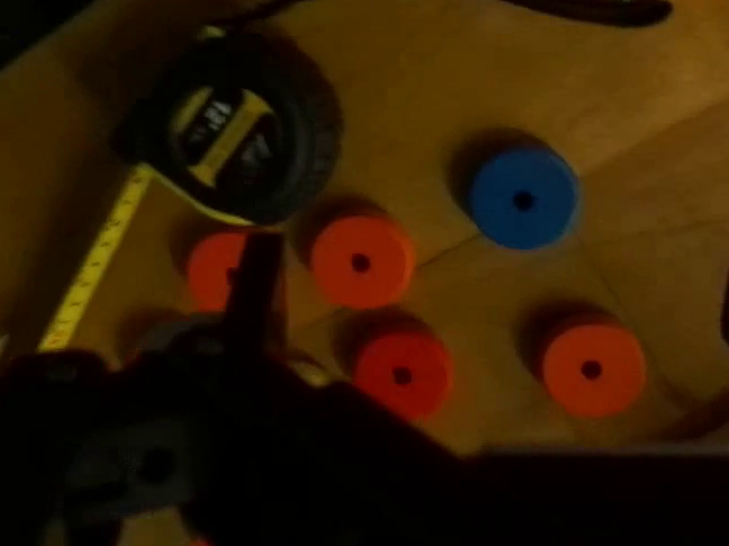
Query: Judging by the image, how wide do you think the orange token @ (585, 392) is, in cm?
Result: About 3.8 cm.
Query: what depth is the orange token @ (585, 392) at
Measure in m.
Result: I'd estimate 0.303 m.
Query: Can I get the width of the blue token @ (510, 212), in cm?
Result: Approximately 3.8 cm.
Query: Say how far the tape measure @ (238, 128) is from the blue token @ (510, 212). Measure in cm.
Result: The distance is about 9.9 cm.
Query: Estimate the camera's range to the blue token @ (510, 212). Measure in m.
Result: 0.289 m, roughly.
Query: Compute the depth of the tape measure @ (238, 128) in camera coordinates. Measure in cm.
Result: Maybe 27.0 cm.
